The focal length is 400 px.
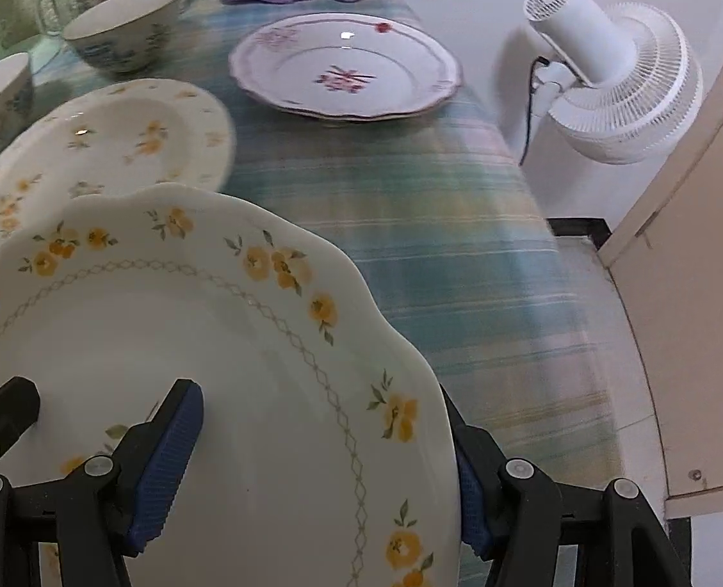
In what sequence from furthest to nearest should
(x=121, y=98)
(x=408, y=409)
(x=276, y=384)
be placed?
1. (x=121, y=98)
2. (x=276, y=384)
3. (x=408, y=409)

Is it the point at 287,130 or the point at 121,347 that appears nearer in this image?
the point at 121,347

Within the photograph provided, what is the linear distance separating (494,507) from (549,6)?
548mm

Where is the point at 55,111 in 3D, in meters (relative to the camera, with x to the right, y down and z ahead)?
(-0.236, -0.146, 0.217)

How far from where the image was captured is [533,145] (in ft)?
2.68

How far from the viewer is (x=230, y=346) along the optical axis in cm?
12.1

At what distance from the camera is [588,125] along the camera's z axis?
453mm

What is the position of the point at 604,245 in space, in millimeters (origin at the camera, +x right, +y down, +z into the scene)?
(817, -152, 1127)

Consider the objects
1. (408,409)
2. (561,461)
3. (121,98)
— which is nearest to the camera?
(408,409)

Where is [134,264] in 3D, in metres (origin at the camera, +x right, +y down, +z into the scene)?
(-0.083, -0.010, 0.127)

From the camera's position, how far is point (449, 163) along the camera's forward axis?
253 millimetres

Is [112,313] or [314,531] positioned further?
[112,313]

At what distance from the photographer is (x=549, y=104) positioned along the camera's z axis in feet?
1.65

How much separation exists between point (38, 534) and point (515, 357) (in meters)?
0.20

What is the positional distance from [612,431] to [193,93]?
1.085 feet

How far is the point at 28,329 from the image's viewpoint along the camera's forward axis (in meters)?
0.12

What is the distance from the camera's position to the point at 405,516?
0.08 m

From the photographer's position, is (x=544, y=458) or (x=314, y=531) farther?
(x=544, y=458)

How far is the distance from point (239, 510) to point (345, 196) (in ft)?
0.59

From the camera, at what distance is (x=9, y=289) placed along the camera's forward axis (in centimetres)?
11.2

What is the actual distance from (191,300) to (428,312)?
0.12 m

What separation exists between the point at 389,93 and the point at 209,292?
9.16 inches

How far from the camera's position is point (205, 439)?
11.2cm
